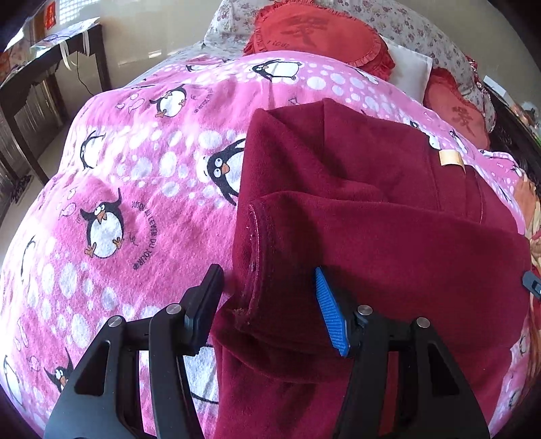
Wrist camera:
Q: Distance from camera: which is greater, the pink penguin blanket at (135, 169) or the dark red garment at (389, 230)? Tell me briefly.
A: The pink penguin blanket sits farther back.
Q: So how far away from us is the point at (363, 299) in this picture? Roughly is fine. Tell me briefly.
A: Around 10 centimetres.
Q: What's the distance from my viewpoint to the point at (345, 213)? Roughly is fine. Tell me briefly.
A: 11 centimetres.
Q: Estimate how far the pink penguin blanket at (135, 169) lies from the dark red garment at (389, 230) in the physical scene. Roughly is fine. Tell me briefly.
A: Approximately 19 centimetres.
Q: I want to know how far the point at (282, 136) is from the camera. Roughly is fine. Tell me briefly.
A: About 12 centimetres.
Q: Give the depth of the point at (245, 108) relative to the camera. Roughly is fine. Tell me briefly.
A: The point at (245, 108) sits about 16 centimetres away.
